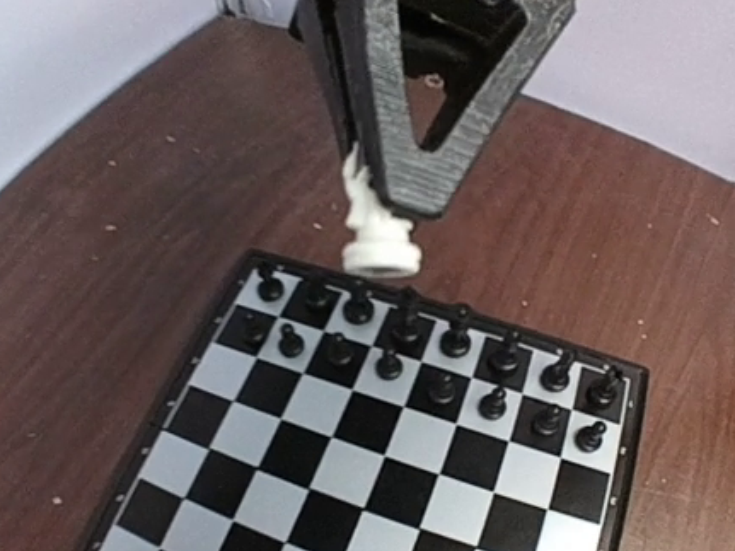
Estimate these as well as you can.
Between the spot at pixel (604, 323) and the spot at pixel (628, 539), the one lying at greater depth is the spot at pixel (604, 323).
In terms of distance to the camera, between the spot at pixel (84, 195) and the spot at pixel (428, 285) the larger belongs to the spot at pixel (84, 195).
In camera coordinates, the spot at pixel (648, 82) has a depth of 501 mm.
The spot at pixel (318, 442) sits 309 mm from the camera.
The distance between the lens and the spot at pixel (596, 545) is 267 mm.
